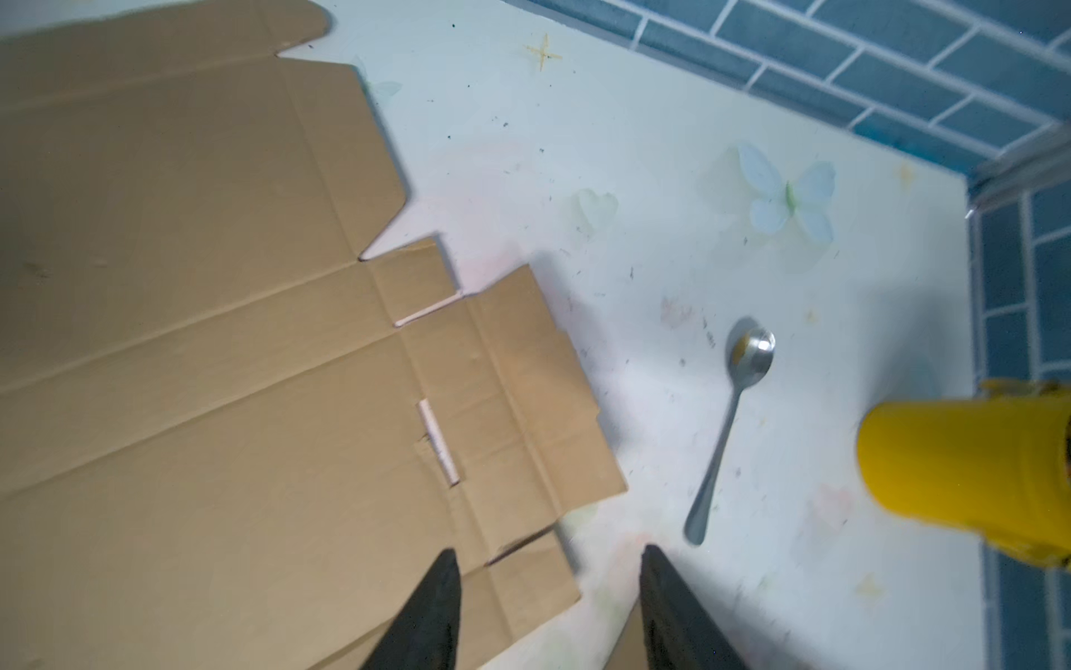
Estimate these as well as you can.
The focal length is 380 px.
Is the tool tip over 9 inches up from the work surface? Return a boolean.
False.
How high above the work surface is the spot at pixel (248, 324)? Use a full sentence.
Measured up from the work surface, the spot at pixel (248, 324) is at 0 inches.
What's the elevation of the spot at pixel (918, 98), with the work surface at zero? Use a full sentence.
Relative to the work surface, the height of the spot at pixel (918, 98) is 1 inch.
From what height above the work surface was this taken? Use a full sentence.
The lens's height over the work surface is 11 inches.
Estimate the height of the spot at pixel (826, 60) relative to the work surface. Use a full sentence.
The spot at pixel (826, 60) is 1 inch above the work surface.
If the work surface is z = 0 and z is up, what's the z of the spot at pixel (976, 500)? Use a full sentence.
The spot at pixel (976, 500) is 3 inches above the work surface.
